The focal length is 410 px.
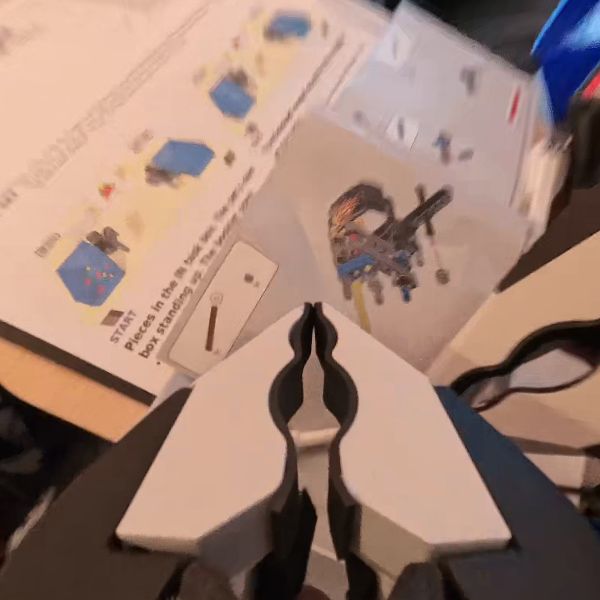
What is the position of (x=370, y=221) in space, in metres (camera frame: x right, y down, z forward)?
(0.033, -0.033, 0.191)

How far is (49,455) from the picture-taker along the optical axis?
75.25 inches

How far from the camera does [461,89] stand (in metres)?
0.30

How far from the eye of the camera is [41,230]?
19.8 cm

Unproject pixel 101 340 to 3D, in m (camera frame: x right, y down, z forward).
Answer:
(-0.083, 0.019, 0.178)

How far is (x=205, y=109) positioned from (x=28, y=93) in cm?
9.0

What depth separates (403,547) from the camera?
0.196 ft

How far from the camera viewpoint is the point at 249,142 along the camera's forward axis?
9.52 inches

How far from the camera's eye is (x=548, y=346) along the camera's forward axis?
0.15 metres

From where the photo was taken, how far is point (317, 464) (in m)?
0.17

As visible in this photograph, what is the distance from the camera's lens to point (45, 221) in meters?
0.20

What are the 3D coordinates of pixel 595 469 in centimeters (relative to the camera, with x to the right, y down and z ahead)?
(22.2, 12.9, 28.6)

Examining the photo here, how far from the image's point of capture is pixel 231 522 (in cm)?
6.2
